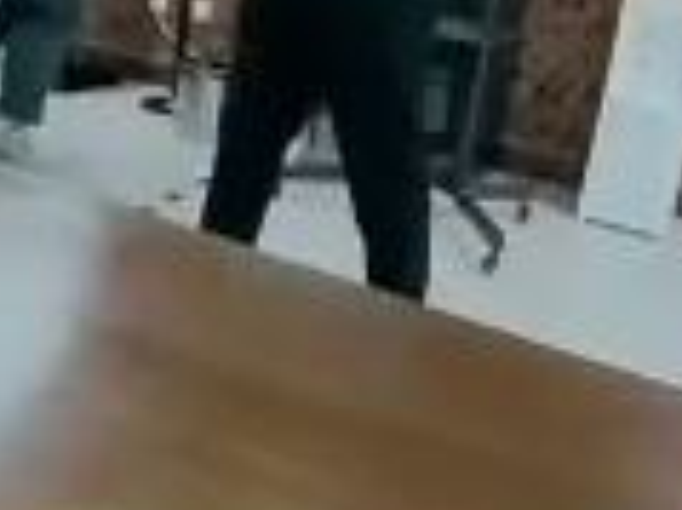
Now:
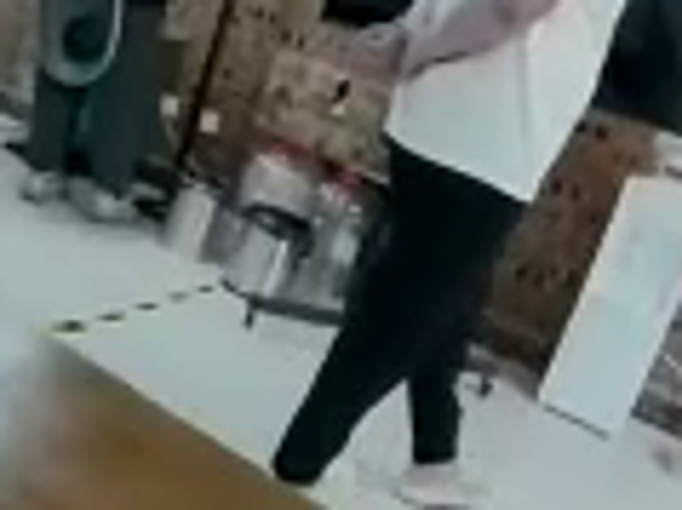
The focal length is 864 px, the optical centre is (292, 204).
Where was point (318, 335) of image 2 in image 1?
[337, 193]
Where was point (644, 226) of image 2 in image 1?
[653, 22]
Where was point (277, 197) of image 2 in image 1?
hidden
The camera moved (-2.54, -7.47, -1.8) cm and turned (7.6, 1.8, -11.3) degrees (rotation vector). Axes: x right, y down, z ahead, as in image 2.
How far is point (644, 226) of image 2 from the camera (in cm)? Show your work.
Same point in image 1: (653, 22)
Lens distortion: too large to triangulate
Depth by eye ≈ 271.6 cm
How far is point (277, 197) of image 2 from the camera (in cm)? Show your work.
Same point in image 1: hidden, so can't triangulate
Depth by eye ≈ 316.8 cm
